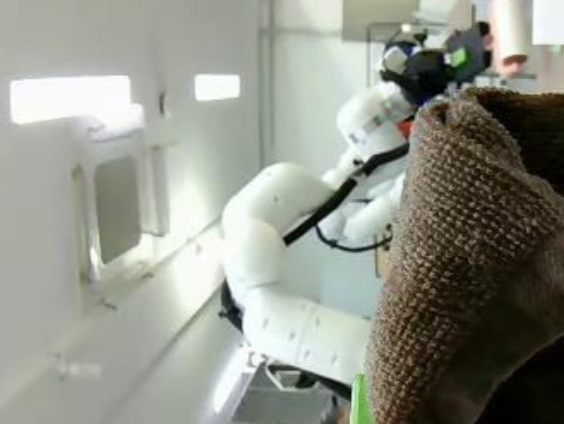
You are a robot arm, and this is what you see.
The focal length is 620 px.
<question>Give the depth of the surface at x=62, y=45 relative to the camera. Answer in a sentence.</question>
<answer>Measured from the camera, the surface at x=62, y=45 is 2.64 m away.</answer>
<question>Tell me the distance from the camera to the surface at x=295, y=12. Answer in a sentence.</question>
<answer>From where the picture was taken, the surface at x=295, y=12 is about 5.72 m away.</answer>
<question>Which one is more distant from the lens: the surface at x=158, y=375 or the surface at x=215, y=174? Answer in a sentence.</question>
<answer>When the surface at x=158, y=375 and the surface at x=215, y=174 are compared by camera distance, the farther is the surface at x=215, y=174.</answer>
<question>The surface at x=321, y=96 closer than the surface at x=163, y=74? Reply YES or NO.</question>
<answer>NO</answer>
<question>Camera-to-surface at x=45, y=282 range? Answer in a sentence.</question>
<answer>The depth of the surface at x=45, y=282 is 2.54 m.</answer>
